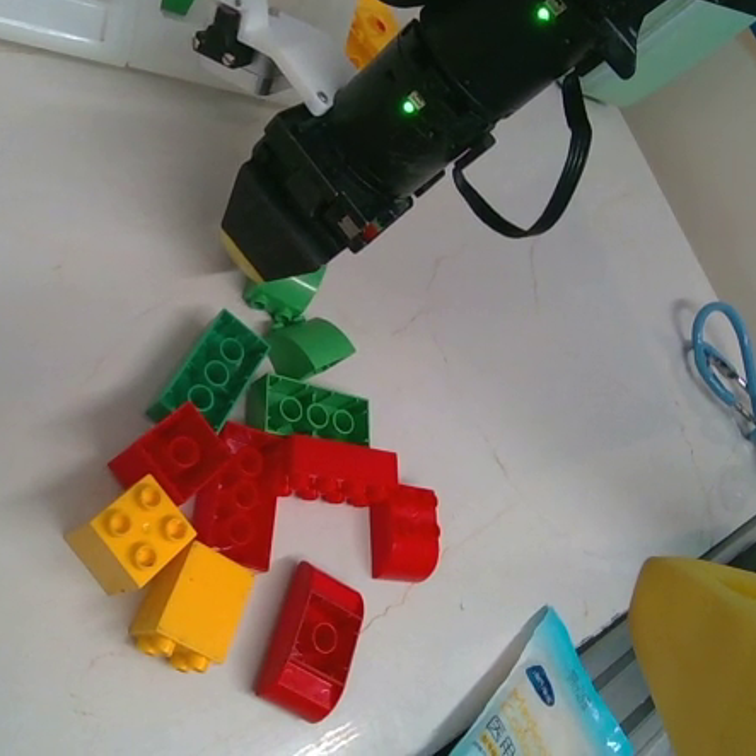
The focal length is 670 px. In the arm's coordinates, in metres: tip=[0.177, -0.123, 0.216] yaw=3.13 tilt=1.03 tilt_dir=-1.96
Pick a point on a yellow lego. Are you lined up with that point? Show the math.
Yellow lego: pixel (142, 529)
Where the gripper would land if lowered vertically: (9, 652)
Error right in the image ≈ 0.035 m
Error up in the image ≈ 0.042 m
Image right, in the arm's axes = (cos(yaw), sin(yaw)) = (cos(3.13), sin(3.13)) = (-1.000, 0.012)
Image up, in the arm's axes = (-sin(yaw), cos(yaw)) = (-0.012, -1.000)
Move = error right × image right + error up × image up = 0.035 × (-1.000, 0.012) + 0.042 × (-0.012, -1.000) = (-0.036, -0.042) m
New position = tip + move = (0.177, -0.123) + (-0.036, -0.042) = (0.141, -0.165) m
Distance to move = √((-0.036)² + (-0.042)²) = 0.055 m
Lined up (within 0.02 m)? 0.055 ≥ 0.02, so no
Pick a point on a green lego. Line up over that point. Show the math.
Green lego: pixel (284, 405)
Where the gripper would land if lowered vertically: (9, 652)
Error right in the image ≈ 0.109 m
Error up in the image ≈ 0.115 m
Image right, in the arm's axes = (cos(yaw), sin(yaw)) = (cos(3.13), sin(3.13)) = (-1.000, 0.012)
Image up, in the arm's axes = (-sin(yaw), cos(yaw)) = (-0.012, -1.000)
Move = error right × image right + error up × image up = 0.109 × (-1.000, 0.012) + 0.115 × (-0.012, -1.000) = (-0.110, -0.114) m
New position = tip + move = (0.177, -0.123) + (-0.110, -0.114) = (0.067, -0.237) m
Distance to move = √((-0.110)² + (-0.114)²) = 0.158 m
Lined up before moving (within 0.02 m)? 0.158 ≥ 0.02, so no
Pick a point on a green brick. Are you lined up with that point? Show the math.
Green brick: pixel (181, 0)
Where the gripper would land if lowered vertically: (9, 652)
Error right in the image ≈ 0.035 m
Error up in the image ≈ 0.370 m
Image right, in the arm's axes = (cos(yaw), sin(yaw)) = (cos(3.13), sin(3.13)) = (-1.000, 0.012)
Image up, in the arm's axes = (-sin(yaw), cos(yaw)) = (-0.012, -1.000)
Move = error right × image right + error up × image up = 0.035 × (-1.000, 0.012) + 0.370 × (-0.012, -1.000) = (-0.039, -0.370) m
New position = tip + move = (0.177, -0.123) + (-0.039, -0.370) = (0.138, -0.493) m
Distance to move = √((-0.039)² + (-0.370)²) = 0.372 m
Lined up (within 0.02 m)? 0.372 ≥ 0.02, so no
